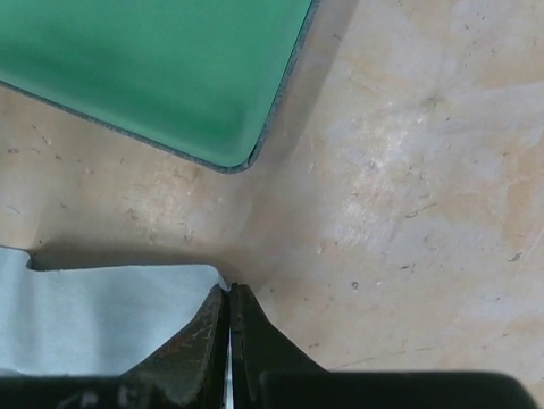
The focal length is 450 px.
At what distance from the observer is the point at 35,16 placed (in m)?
0.123

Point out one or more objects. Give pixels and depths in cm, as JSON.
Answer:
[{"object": "desk", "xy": [449, 183], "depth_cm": 13.7}]

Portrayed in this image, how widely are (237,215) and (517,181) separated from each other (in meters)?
0.084

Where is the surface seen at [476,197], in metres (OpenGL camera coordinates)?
(0.062, 0.002, -0.138)

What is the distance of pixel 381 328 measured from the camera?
6.00 inches

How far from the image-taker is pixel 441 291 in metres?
0.148

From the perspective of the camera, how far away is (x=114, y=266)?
0.146 meters

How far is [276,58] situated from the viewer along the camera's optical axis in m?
0.119

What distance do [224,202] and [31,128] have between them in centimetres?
6.4

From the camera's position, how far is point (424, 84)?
12.9 cm

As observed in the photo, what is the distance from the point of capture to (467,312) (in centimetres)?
15.0

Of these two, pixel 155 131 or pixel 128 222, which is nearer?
pixel 155 131

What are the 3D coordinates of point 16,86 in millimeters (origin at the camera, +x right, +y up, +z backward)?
(-67, 31, -114)

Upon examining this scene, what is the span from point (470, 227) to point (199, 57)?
0.096 metres

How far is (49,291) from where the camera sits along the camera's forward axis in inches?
5.83

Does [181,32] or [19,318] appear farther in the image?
[19,318]
